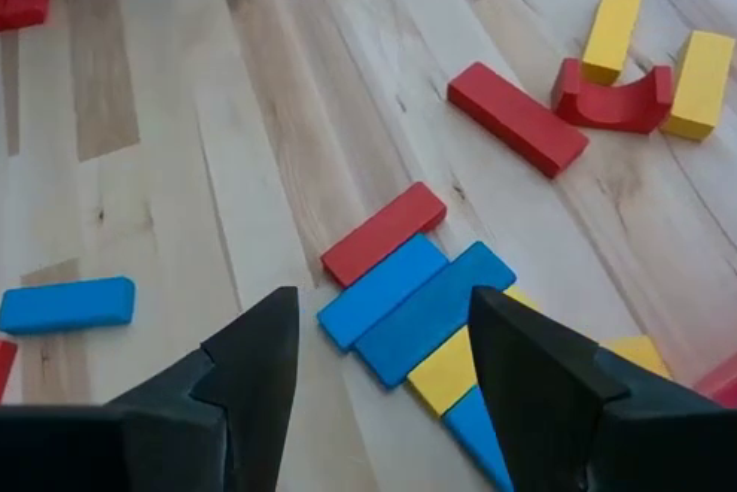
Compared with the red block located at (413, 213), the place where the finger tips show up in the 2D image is lower.
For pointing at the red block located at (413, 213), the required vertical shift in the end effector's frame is down.
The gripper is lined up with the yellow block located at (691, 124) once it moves 202 millimeters to the right and 12 millimeters up.
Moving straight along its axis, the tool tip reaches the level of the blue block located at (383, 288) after 138 millimeters.
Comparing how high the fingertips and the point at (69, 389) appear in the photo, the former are higher.
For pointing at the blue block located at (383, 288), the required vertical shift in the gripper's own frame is down.
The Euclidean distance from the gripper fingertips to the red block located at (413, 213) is 175 millimeters.
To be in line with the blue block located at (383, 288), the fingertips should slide 15 millimeters to the right.
